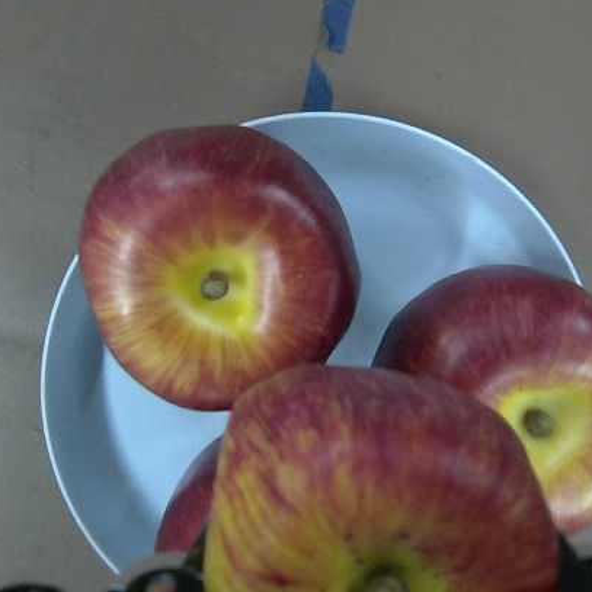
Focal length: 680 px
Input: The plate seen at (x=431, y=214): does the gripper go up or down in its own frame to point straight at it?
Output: It's up.
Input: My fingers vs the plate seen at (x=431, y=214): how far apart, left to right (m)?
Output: Best guess: 0.025m to the right.
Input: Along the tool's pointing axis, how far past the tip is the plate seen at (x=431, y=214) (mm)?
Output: Estimated 78mm.
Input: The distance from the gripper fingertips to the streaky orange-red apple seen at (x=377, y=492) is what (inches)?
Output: 2.3in from the fingertips.
